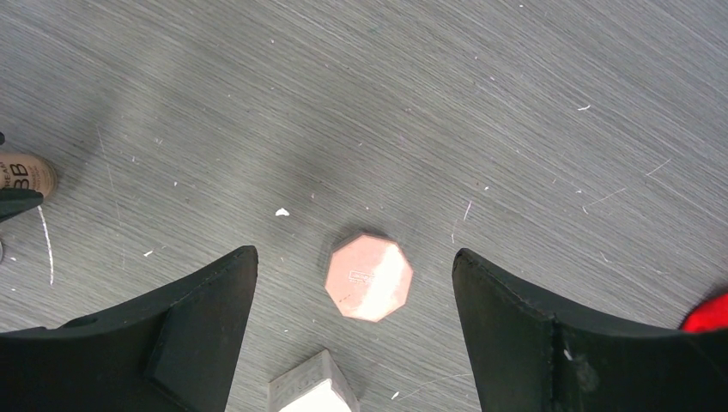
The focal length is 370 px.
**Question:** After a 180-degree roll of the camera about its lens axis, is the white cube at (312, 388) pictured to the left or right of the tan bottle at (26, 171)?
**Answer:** left

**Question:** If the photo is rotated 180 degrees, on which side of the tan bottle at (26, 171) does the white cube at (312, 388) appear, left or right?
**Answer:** left

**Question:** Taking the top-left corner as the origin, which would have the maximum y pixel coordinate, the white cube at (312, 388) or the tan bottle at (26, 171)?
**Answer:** the white cube

